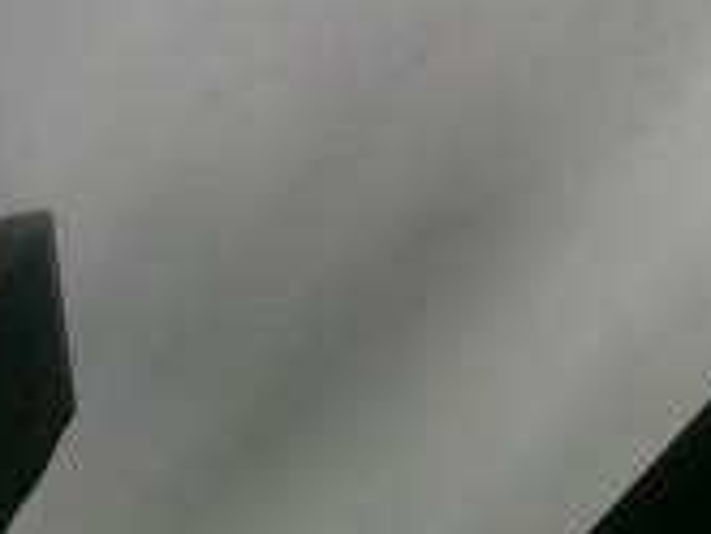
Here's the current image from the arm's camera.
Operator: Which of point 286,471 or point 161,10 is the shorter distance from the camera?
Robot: point 161,10
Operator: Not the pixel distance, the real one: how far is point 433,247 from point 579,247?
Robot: 3.2 cm
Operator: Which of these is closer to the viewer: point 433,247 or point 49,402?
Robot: point 49,402
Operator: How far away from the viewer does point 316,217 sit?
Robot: 18.2 cm
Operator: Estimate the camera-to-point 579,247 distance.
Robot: 19.4 cm
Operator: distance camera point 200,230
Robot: 17.9 cm
